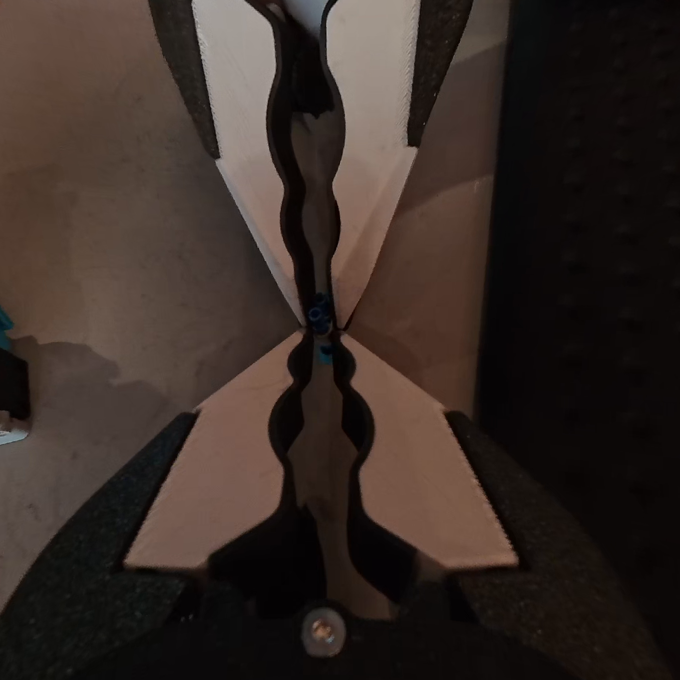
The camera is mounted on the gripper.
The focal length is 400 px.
I want to know how far the black perforated panel at (602, 255) is from the camera. (Unit: mm) No need to be exact. Answer: About 177 millimeters.
What distance is the spot at (306, 487) from the camera at in mm? No need to be exact. Answer: About 149 millimeters.
What's the distance to the grey table at (84, 229) from the camera position in mm? No need to be exact. Answer: 188 millimeters.
400 millimeters: is the small dark blue pin at (319, 314) farther than that from the camera? (yes/no) Answer: No
I'd like the distance from the camera to the spot at (162, 647). (Unit: mm) No need to be exact. Answer: Maybe 46 millimeters.
Tell me how far into the scene the spot at (123, 525) sits, measured from the camera. (Unit: mm) No need to be exact. Answer: It's 66 millimeters away.
Estimate depth: the spot at (559, 240). (Unit: mm) No need to be exact. Answer: 180 millimeters or so.
